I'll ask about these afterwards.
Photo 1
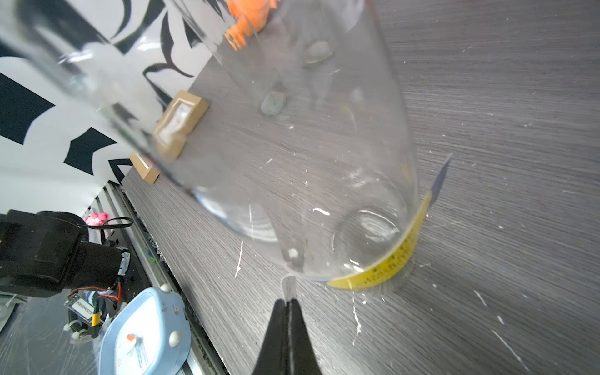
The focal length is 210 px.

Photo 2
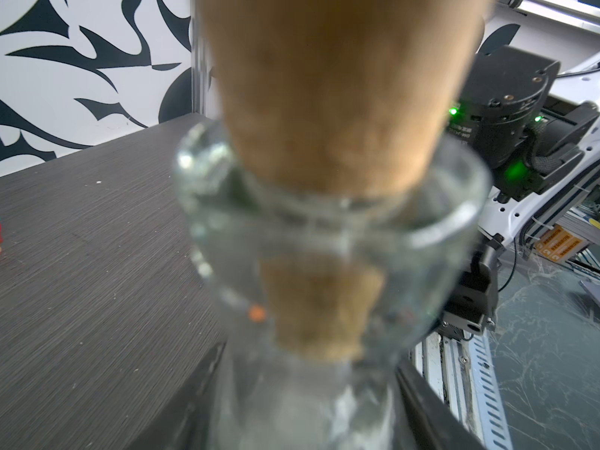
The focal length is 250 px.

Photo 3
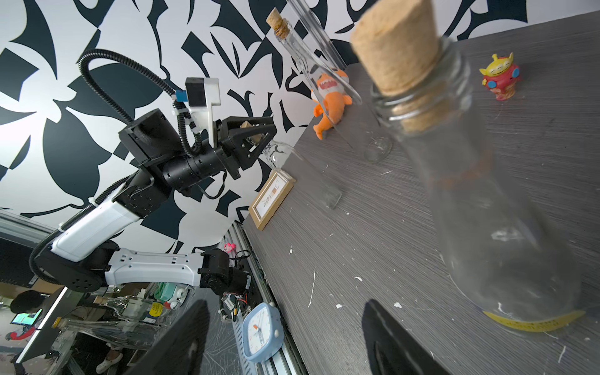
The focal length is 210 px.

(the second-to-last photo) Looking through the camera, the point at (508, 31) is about 19 inches away.
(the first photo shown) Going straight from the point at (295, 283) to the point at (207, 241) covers 6 inches.
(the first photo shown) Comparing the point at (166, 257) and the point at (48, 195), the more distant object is the point at (48, 195).
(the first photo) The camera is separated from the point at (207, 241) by 11 inches.
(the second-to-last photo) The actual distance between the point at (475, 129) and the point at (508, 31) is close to 21 inches.
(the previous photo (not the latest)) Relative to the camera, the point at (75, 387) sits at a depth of 10 inches.
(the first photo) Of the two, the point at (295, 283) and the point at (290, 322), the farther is the point at (295, 283).
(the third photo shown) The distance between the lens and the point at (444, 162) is 3 inches.
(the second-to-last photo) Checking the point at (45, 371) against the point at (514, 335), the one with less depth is the point at (45, 371).
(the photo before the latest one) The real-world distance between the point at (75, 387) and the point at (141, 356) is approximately 2 inches.
